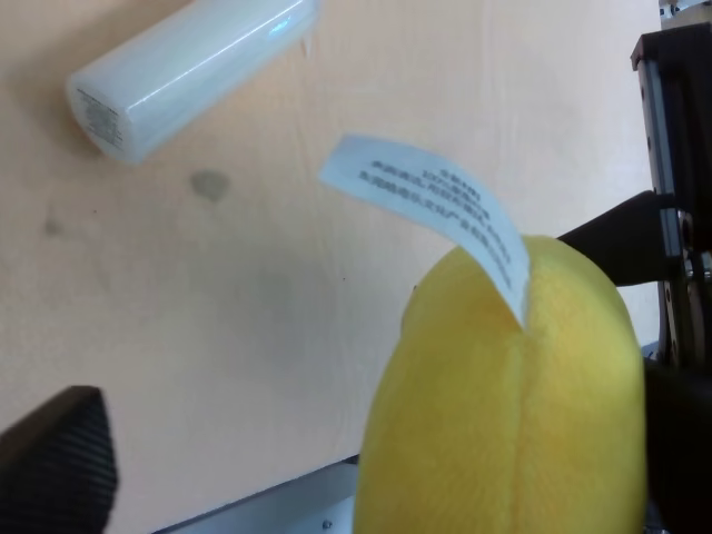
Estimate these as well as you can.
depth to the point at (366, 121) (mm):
465
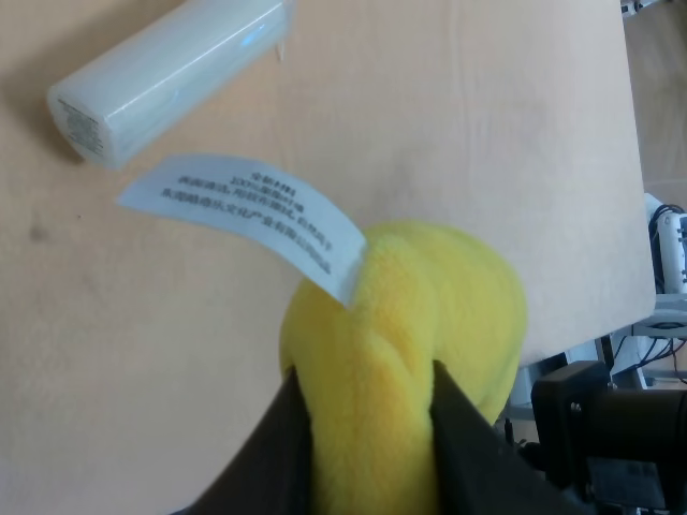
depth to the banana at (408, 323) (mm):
104
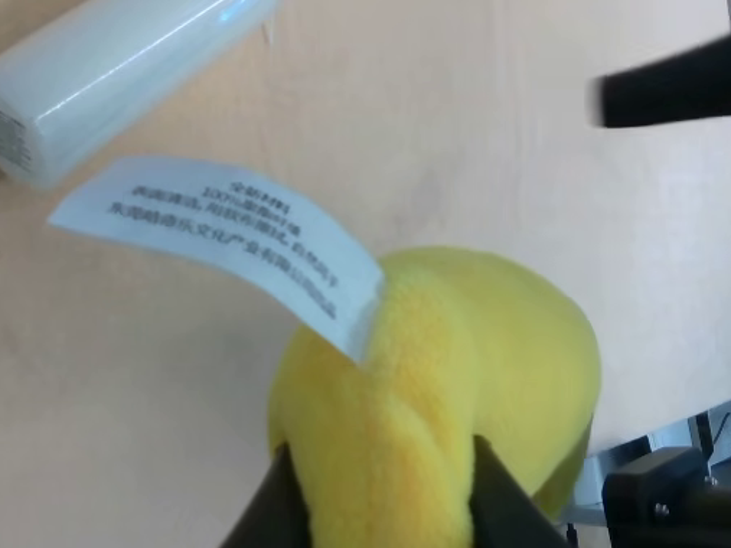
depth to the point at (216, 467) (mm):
397
